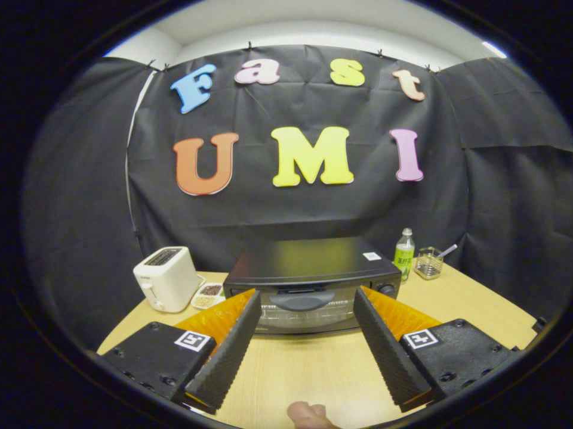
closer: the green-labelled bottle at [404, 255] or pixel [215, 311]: Pixel [215, 311].
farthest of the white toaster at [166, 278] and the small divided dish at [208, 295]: The small divided dish.
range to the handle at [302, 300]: 28.1cm.
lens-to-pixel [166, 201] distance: 76.5cm.
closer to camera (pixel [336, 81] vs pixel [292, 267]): Pixel [292, 267].
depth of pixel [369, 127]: 80.5cm.
